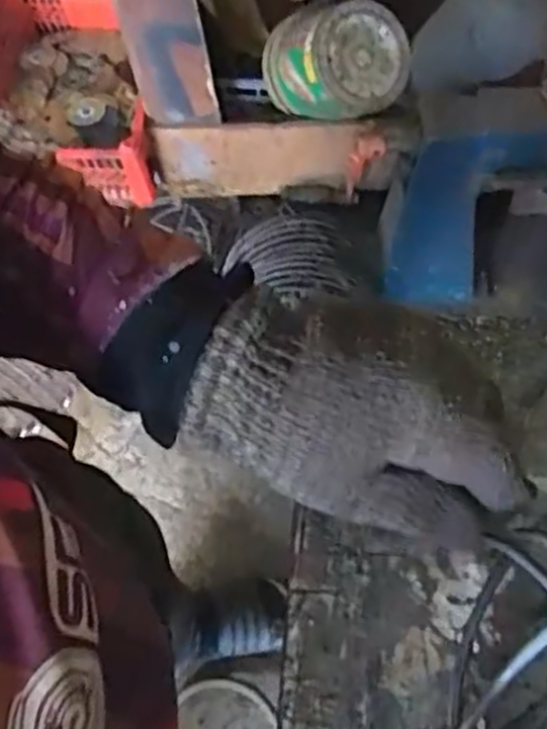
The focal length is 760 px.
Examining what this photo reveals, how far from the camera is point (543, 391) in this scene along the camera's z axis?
38.1cm

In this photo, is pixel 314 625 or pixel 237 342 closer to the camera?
pixel 237 342

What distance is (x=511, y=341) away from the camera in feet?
1.282

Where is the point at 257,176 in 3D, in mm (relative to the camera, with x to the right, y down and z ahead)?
(-27, -347, 1384)

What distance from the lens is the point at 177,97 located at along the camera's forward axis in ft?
4.071

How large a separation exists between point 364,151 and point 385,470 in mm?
891

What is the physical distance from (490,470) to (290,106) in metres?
1.097

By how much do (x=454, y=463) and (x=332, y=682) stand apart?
11.1 cm

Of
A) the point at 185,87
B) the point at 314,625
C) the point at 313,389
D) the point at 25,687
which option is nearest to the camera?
the point at 25,687

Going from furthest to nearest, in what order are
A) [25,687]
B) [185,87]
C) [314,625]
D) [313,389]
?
[185,87] > [314,625] > [313,389] > [25,687]

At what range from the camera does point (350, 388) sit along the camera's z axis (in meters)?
0.300

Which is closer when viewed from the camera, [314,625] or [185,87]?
[314,625]

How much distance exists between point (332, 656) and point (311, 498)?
75 millimetres

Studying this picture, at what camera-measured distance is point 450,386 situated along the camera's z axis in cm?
30.1

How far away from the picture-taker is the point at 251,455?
0.317m

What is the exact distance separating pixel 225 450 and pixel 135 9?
3.190ft

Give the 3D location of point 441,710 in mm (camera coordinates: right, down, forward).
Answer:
(73, 147, 333)

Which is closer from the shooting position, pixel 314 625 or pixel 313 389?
pixel 313 389

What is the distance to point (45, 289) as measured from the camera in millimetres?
320

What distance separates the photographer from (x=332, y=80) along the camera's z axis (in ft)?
3.746

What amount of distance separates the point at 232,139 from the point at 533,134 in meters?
0.528

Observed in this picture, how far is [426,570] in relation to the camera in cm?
35.6

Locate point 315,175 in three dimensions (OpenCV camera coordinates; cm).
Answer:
(7.7, -34.7, 136.3)
